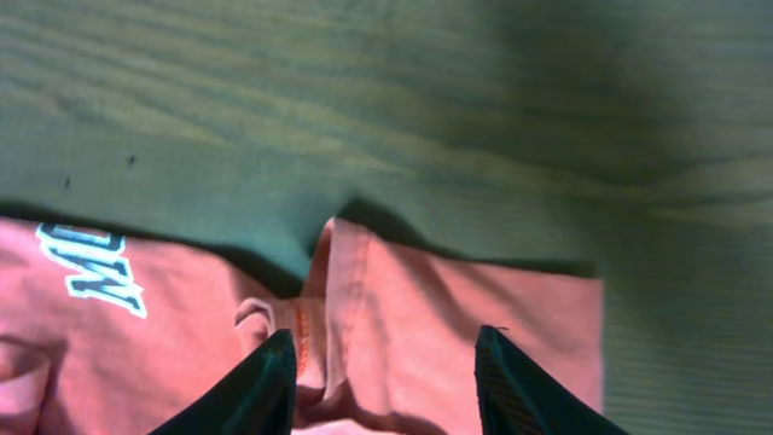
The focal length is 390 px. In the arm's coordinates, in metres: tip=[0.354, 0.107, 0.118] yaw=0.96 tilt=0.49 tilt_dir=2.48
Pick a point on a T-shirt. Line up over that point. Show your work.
T-shirt: at (135, 315)
Spot straight below the gripper: (378, 295)
Error right in the image ≈ -0.134 m
Error up in the image ≈ -0.013 m
Image right, in the arm's axes = (cos(yaw), sin(yaw)) = (cos(0.96), sin(0.96)) = (0.574, 0.819)
Image up, in the arm's axes = (-sin(yaw), cos(yaw)) = (-0.819, 0.574)
Move = error right × image right + error up × image up = -0.134 × (0.574, 0.819) + (-0.013) × (-0.819, 0.574) = (-0.066, -0.117) m
Goal = tip + move = (0.354, 0.107) + (-0.066, -0.117) = (0.288, -0.010) m
Distance to move = √((-0.066)² + (-0.117)²) = 0.134 m
Already lined up (within 0.02 m)? 0.134 ≥ 0.02, so no
